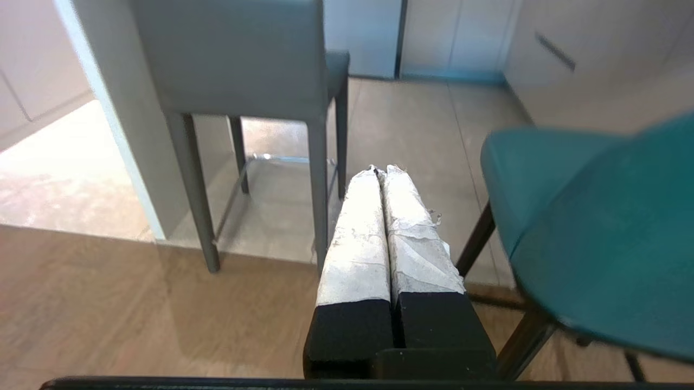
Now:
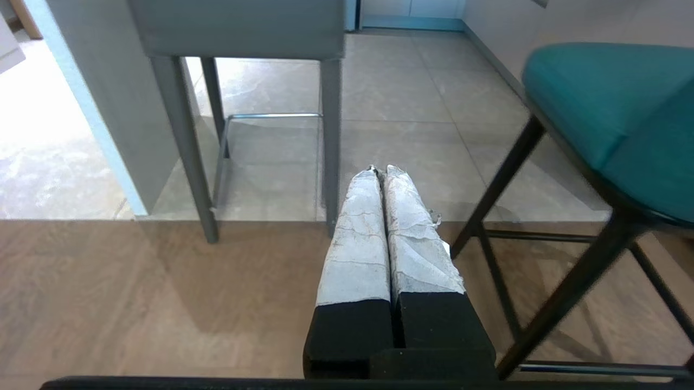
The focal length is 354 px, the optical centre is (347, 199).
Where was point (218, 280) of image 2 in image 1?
[209, 308]
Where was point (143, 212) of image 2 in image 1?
[162, 237]
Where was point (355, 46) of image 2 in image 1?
[392, 94]
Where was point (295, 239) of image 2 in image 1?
[288, 277]
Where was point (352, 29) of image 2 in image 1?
[391, 77]
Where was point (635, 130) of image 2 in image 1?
[531, 224]
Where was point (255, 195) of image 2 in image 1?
[262, 231]
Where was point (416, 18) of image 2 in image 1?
[456, 70]
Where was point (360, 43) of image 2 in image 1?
[396, 91]
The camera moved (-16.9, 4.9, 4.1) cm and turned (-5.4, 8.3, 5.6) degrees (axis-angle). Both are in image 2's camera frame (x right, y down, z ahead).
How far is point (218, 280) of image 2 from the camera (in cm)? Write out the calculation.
Same point in image 1: (209, 308)
Lens distortion: small
With the camera's turn undone = (209, 308) rotated by (5.4, -8.3, -5.6) degrees = (161, 294)
Shift in x = 161 − 218 = -57 px
Pixels from centre = 161 − 347 = -186 px
Depth = (focal length × move right − pixels from centre × move ahead) ÷ shift = (354 × (-16.9) − (-186) × 4.1) ÷ (-57) = (-5982.6 − (-762.6)) ÷ (-57) = -5220 ÷ (-57) = 91.6 cm
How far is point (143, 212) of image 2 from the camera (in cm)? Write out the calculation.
Same point in image 1: (162, 237)
Lens distortion: small
With the camera's turn undone = (162, 237) rotated by (5.4, -8.3, -5.6) degrees = (96, 227)
Shift in x = 96 − 143 = -47 px
Pixels from centre = 96 − 347 = -251 px
Depth = (focal length × move right − pixels from centre × move ahead) ÷ shift = (354 × (-16.9) − (-251) × 4.1) ÷ (-47) = (-5982.6 − (-1029.1)) ÷ (-47) = -4953.5 ÷ (-47) = 105.4 cm
